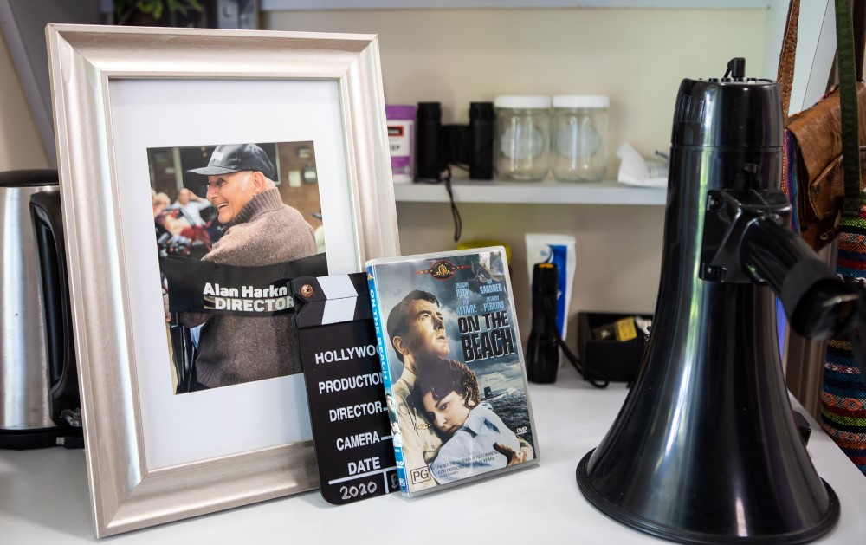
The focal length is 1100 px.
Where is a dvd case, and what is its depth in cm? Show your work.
Location: (451, 367)
Endpoints: (434, 253), (468, 480)
Apparent size = sqrt((468 - 434)^2 + (480 - 253)^2) = 230 px
Physical size: about 19.8 cm
Depth = focal length * physical size / apparent size = 1100 * 19.8 / 230 = 94.7 cm
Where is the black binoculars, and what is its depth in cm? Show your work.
Location: (455, 141)
Endpoints: (417, 143), (492, 140)
Apparent size = sqrt((492 - 417)^2 + (143 - 140)^2) = 75 px
Physical size: about 8.6 cm
Depth = focal length * physical size / apparent size = 1100 * 8.6 / 75 = 126.1 cm
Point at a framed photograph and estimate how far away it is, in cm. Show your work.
Location: (123, 243)
Endpoints: (161, 521), (234, 32)
Apparent size = sqrt((234 - 161)^2 + (521 - 32)^2) = 494 px
Physical size: about 40.5 cm
Depth = focal length * physical size / apparent size = 1100 * 40.5 / 494 = 90.2 cm
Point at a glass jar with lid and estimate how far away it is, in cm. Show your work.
Location: (579, 138)
Endpoints: (578, 181), (581, 94)
Apparent size = sqrt((581 - 578)^2 + (181 - 94)^2) = 87 px
Physical size: about 9.9 cm
Depth = focal length * physical size / apparent size = 1100 * 9.9 / 87 = 125.2 cm
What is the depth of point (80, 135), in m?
0.863
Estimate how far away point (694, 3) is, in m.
1.225
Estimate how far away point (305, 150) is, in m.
0.949
